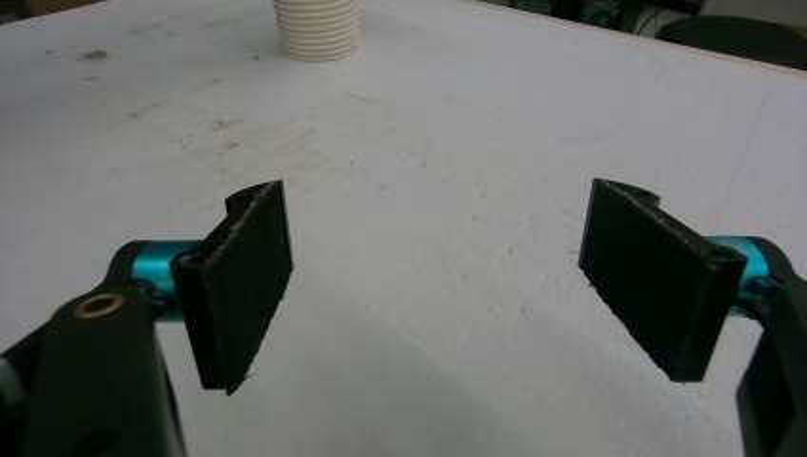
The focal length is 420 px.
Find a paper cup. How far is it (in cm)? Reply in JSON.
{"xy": [318, 23], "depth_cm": 34.4}
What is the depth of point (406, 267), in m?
0.193
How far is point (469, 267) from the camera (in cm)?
19.2
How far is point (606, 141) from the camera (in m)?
0.263
